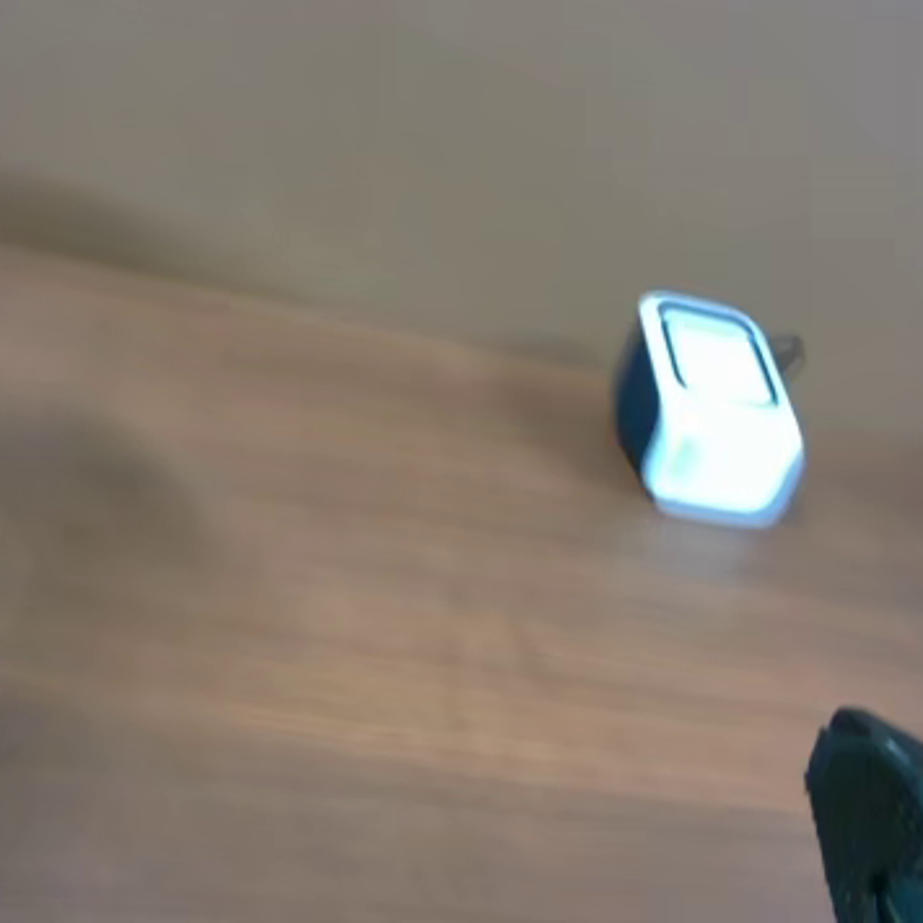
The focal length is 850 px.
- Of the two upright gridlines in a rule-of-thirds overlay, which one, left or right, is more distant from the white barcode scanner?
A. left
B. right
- A
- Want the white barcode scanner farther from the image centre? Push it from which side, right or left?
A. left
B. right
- A
